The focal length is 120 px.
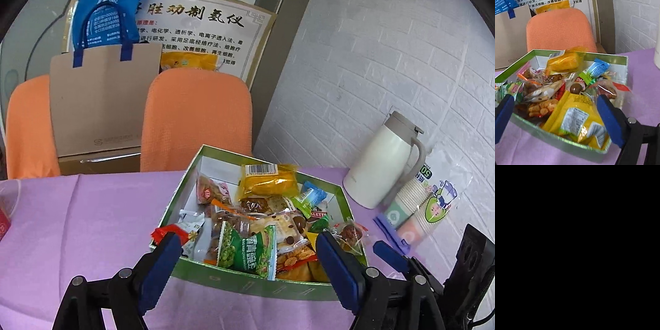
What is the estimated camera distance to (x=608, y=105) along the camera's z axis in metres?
0.103

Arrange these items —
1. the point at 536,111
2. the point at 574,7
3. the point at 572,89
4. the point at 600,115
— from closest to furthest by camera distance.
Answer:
the point at 600,115 < the point at 536,111 < the point at 572,89 < the point at 574,7

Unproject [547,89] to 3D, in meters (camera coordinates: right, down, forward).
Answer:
(-0.049, 0.012, 0.200)

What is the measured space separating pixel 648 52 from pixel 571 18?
0.418 metres

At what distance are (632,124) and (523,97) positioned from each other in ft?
0.595

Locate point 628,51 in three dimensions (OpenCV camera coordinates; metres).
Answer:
(0.359, -0.200, 0.782)

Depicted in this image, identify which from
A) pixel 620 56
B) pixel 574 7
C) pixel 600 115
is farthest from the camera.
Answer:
pixel 574 7

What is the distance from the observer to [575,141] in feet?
0.512

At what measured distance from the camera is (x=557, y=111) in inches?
6.66

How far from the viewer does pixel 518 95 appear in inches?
7.15

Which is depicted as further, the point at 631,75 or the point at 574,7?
the point at 574,7

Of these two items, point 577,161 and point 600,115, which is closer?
point 600,115

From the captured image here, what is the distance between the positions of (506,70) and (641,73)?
0.361 metres

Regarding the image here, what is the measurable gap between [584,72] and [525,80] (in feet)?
0.425

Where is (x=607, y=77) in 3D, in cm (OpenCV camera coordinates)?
(6.5, -0.9, 25.8)

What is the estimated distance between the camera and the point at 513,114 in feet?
0.541

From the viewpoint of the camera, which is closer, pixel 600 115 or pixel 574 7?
pixel 600 115

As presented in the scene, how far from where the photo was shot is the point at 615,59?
0.884 ft

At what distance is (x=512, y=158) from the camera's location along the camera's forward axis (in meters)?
0.165

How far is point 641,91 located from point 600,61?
124 millimetres

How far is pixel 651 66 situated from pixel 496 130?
38.8 centimetres

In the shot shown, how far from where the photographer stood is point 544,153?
0.180 m

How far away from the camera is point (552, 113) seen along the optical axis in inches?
6.45
